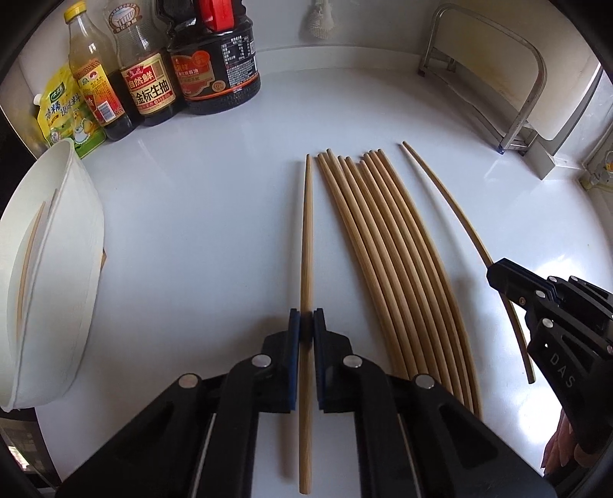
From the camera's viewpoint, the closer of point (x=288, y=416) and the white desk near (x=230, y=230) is point (x=288, y=416).
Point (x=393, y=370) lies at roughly 0.122m from the camera.
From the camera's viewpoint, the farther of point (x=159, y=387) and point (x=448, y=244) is point (x=448, y=244).
